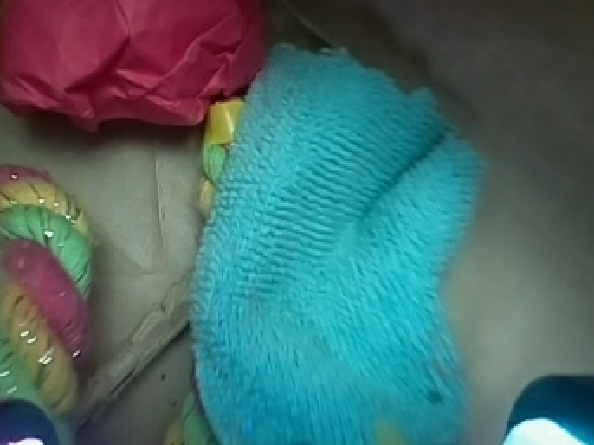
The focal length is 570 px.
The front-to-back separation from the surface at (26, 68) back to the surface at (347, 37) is four centimetres.
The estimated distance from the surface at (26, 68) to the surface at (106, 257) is five centimetres.
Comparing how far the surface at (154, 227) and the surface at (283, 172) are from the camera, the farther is the surface at (154, 227).
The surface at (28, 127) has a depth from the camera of fifteen centimetres.
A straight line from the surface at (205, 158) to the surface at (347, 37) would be five centimetres long.
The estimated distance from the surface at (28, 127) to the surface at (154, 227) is four centimetres.
